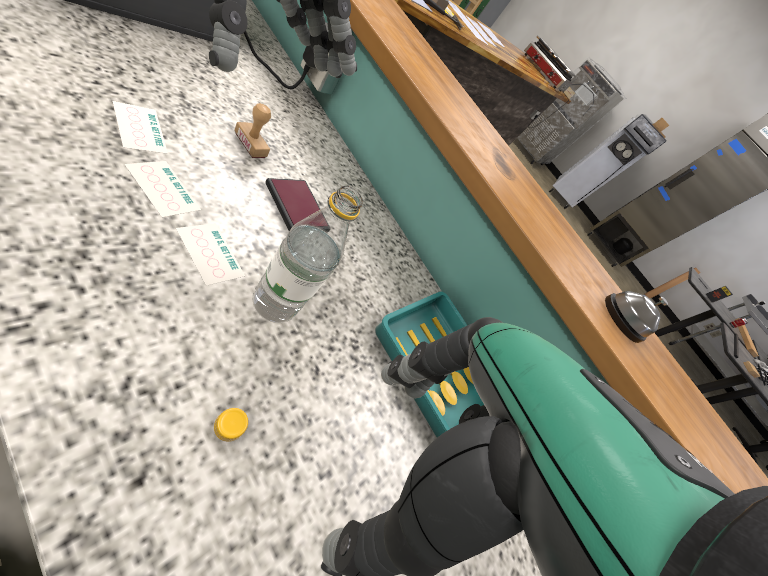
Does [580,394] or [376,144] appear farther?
[376,144]

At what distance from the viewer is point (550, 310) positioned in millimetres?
550

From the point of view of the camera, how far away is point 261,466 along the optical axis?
35.2 centimetres

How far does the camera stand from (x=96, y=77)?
482 mm

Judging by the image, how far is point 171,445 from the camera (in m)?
0.320

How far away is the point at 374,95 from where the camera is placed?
68.1 cm

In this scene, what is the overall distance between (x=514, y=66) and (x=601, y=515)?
351.7cm

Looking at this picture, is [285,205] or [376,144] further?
[376,144]

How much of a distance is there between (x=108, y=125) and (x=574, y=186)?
5309 mm

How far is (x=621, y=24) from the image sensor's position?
4619 millimetres

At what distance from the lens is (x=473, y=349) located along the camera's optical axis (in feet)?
0.409

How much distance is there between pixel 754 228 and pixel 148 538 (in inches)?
249.15

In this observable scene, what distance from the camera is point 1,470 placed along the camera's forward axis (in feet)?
2.734

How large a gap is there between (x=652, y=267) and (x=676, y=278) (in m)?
0.331

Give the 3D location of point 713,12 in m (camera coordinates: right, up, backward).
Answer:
(3.947, 3.300, -4.057)

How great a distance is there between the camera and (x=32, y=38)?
0.457m

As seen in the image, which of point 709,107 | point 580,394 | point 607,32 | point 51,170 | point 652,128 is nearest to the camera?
point 580,394

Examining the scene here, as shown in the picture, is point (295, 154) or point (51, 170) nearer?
point (51, 170)

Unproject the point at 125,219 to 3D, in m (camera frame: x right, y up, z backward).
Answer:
(-0.308, 0.082, -0.403)

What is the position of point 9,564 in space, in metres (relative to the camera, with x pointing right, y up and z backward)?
(-0.853, -0.630, -0.771)

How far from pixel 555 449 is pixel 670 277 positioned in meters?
6.342

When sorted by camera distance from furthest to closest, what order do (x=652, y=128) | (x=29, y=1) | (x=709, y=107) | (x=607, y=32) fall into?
(x=607, y=32) → (x=709, y=107) → (x=652, y=128) → (x=29, y=1)

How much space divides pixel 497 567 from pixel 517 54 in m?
4.180
